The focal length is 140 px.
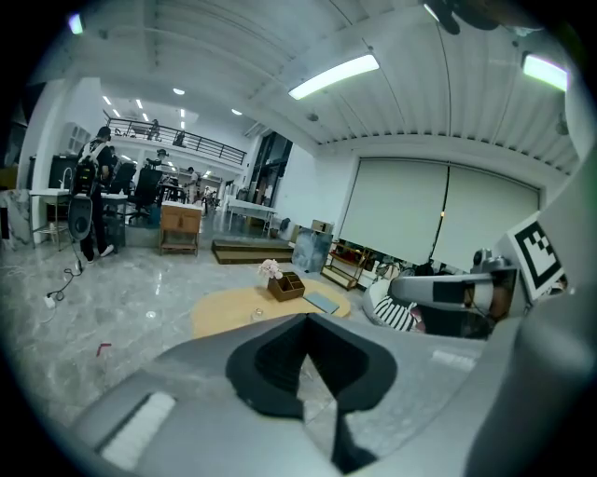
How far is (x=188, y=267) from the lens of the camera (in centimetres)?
149.9

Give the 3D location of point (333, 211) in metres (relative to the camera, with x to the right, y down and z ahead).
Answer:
(0.628, -0.600, 2.721)

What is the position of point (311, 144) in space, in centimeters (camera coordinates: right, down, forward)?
(21.3, -221.4, 285.8)

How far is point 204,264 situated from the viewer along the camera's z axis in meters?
1.74

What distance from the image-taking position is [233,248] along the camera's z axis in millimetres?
2273

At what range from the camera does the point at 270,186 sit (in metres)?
4.88

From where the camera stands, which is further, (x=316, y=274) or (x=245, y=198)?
(x=245, y=198)

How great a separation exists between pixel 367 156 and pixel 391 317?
2.73m

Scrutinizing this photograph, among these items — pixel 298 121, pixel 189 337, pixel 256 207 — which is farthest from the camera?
pixel 256 207

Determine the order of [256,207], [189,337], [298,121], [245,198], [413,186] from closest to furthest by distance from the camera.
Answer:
[189,337] < [413,186] < [298,121] < [256,207] < [245,198]

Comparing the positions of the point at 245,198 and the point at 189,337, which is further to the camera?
the point at 245,198

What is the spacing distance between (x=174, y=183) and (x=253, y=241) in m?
4.67

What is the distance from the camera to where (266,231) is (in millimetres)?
3824

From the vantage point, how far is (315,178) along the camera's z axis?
3.06 m

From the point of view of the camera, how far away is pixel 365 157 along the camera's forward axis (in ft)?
7.92

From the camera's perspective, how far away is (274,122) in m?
2.17

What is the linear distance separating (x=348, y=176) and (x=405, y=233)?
1459 millimetres

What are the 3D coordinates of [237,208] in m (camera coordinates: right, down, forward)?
(-1.491, -0.767, 3.055)

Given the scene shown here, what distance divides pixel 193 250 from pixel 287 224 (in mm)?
2072

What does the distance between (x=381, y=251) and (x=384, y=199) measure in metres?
0.89

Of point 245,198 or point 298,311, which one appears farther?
point 245,198

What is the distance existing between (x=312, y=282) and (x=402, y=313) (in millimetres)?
1174

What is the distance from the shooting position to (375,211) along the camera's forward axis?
230.5 cm
